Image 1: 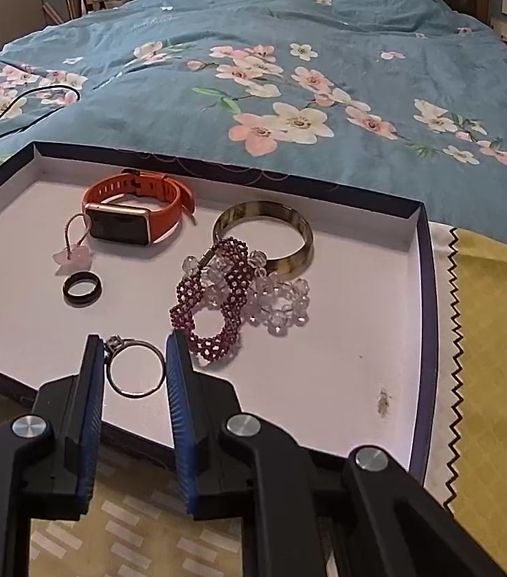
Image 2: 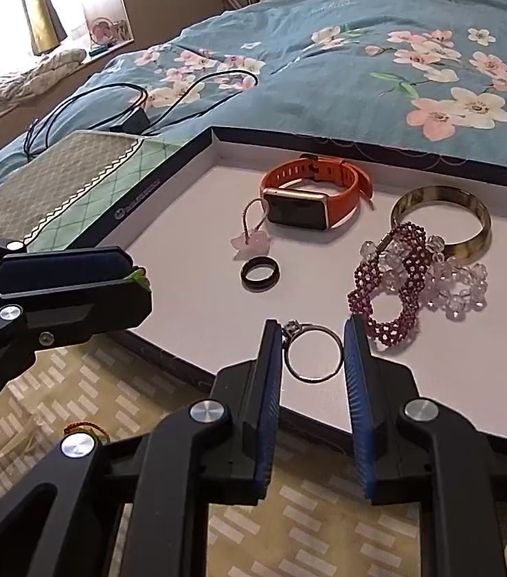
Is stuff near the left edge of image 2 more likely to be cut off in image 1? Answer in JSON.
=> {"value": "yes"}
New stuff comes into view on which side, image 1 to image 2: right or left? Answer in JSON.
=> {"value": "left"}
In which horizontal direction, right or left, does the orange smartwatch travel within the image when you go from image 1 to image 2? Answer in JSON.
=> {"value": "right"}
